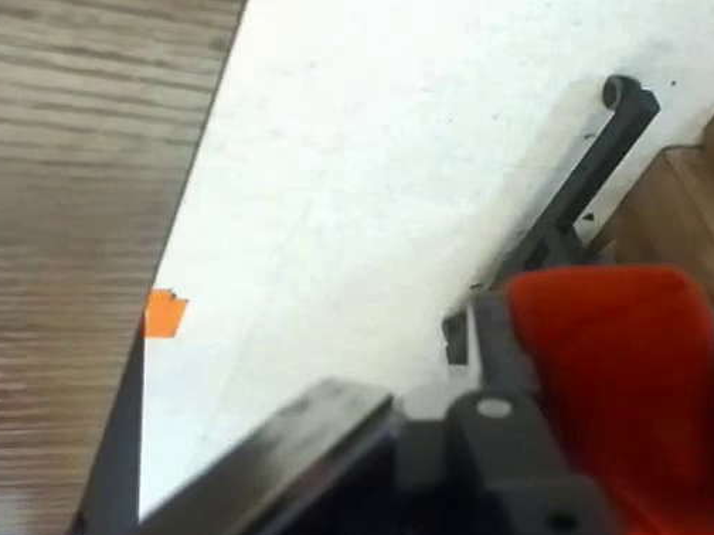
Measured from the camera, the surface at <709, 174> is 102 cm away.
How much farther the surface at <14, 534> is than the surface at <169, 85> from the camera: 11 cm.
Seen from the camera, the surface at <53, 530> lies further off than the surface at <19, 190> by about 10 cm.
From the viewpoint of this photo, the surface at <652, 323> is 15 cm away.
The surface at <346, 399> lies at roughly 13 cm from the camera.
